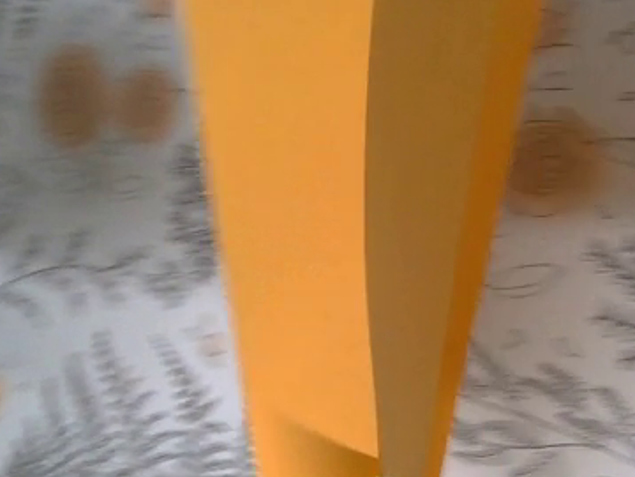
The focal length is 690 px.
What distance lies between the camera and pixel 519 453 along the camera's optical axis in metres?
0.185

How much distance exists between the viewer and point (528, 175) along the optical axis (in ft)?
0.602

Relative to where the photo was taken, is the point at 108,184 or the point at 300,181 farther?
the point at 108,184

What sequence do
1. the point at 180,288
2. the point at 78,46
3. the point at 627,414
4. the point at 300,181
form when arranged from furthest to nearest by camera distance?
the point at 78,46 > the point at 180,288 > the point at 627,414 > the point at 300,181

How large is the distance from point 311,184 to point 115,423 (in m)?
0.192

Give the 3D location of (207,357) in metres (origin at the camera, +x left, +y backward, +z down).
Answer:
(0.038, -0.243, 0.042)

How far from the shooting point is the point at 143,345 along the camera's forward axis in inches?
10.20

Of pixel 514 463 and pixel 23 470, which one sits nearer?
pixel 514 463

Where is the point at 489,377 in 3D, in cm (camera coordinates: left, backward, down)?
(-4.8, -18.9, 3.9)

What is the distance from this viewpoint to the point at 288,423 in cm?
12.5

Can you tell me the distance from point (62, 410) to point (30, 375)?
2.3 centimetres

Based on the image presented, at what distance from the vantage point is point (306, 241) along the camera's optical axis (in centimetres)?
11.2

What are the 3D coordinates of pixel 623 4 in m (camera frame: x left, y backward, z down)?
(-0.078, -0.170, -0.060)

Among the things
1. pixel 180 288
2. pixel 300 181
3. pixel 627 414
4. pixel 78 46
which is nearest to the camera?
pixel 300 181

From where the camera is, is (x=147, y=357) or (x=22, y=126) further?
(x=22, y=126)

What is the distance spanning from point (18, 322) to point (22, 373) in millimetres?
21

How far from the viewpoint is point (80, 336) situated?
0.908 ft

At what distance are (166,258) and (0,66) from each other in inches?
4.80

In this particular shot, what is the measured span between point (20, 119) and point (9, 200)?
0.112 feet

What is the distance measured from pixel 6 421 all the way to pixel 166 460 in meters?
0.091

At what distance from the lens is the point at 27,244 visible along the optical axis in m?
0.293

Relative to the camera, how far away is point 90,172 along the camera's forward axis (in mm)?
273

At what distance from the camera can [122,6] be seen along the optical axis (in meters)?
0.263
